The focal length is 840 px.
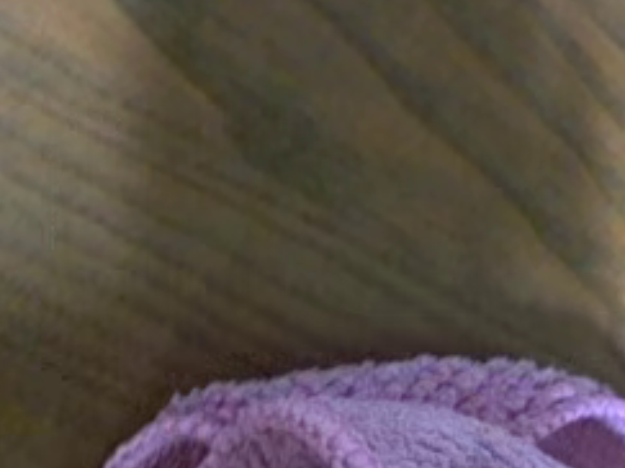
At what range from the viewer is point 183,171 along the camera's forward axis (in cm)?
11.3

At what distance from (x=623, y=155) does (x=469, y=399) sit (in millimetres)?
54

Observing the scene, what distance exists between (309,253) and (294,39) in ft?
0.100

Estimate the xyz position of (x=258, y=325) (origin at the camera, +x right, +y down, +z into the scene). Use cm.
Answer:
(-0.7, 1.3, 12.0)

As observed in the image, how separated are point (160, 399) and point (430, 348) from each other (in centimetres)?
4.4

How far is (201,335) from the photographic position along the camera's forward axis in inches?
4.58

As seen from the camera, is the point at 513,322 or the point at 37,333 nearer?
the point at 37,333

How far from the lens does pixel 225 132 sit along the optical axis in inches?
4.53

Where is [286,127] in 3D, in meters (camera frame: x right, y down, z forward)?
(-0.003, -0.015, 0.119)

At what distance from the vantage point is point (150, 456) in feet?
0.352

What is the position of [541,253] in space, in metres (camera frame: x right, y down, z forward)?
(0.039, 0.003, 0.141)

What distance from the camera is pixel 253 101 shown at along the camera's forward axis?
11.6 cm

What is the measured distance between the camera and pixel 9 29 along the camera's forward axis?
4.02 inches

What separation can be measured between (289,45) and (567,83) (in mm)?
52

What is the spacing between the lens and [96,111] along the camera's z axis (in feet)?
0.352

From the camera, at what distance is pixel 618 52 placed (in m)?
0.144

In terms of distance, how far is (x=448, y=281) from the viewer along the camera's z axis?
5.24 inches

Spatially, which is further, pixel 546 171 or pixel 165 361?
pixel 546 171

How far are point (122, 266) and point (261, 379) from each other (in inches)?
1.03

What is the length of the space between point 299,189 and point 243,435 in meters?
0.038
